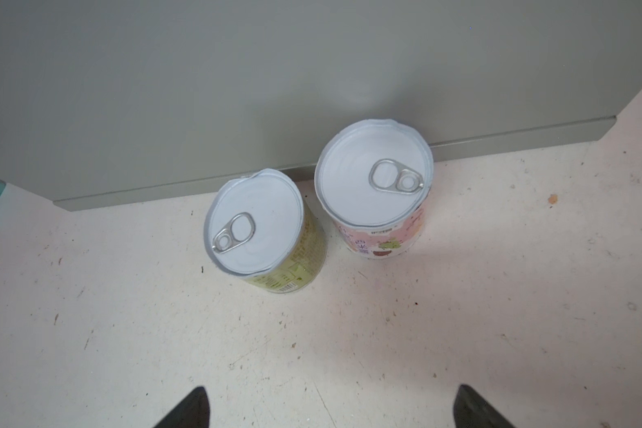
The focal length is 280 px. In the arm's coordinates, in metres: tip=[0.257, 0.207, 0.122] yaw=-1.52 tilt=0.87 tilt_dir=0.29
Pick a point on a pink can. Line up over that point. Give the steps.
Pink can: pixel (374, 178)
Spot straight below the gripper: (367, 377)
Offset right in the picture ≈ 0.020 m
Offset up in the picture ≈ 0.112 m
Picture right, in the arm's axes = (cos(yaw), sin(yaw)) = (cos(-1.52), sin(-1.52)) = (0.051, -0.999)
Picture up, in the arm's axes = (-sin(yaw), cos(yaw)) = (0.999, 0.051)
Move = offset right × picture right + offset up × picture up = 0.020 × (0.051, -0.999) + 0.112 × (0.999, 0.051) = (0.113, -0.014) m
Goal = tip + move = (0.257, 0.207) + (0.113, -0.014) = (0.370, 0.193) m
Length of the move = √(0.113² + (-0.014)²) = 0.114 m
Lined up before the move (within 0.02 m)? 0.114 ≥ 0.02, so no
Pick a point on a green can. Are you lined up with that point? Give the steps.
Green can: pixel (256, 225)
Spot straight below the gripper: (367, 377)
Offset right in the picture ≈ -0.062 m
Offset up in the picture ≈ 0.092 m
Picture right, in the arm's axes = (cos(yaw), sin(yaw)) = (cos(-1.52), sin(-1.52)) = (0.051, -0.999)
Picture up, in the arm's axes = (-sin(yaw), cos(yaw)) = (0.999, 0.051)
Move = offset right × picture right + offset up × picture up = -0.062 × (0.051, -0.999) + 0.092 × (0.999, 0.051) = (0.089, 0.067) m
Goal = tip + move = (0.257, 0.207) + (0.089, 0.067) = (0.346, 0.274) m
Length of the move = √(0.089² + 0.067²) = 0.111 m
Lined up (within 0.02 m)? 0.111 ≥ 0.02, so no
